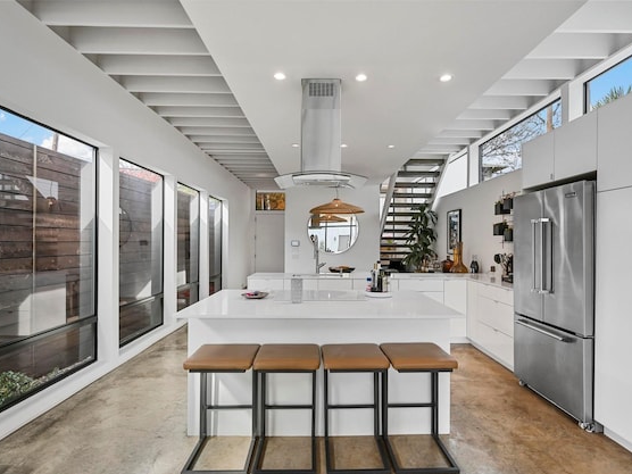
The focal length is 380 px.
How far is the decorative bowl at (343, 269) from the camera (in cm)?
595.3
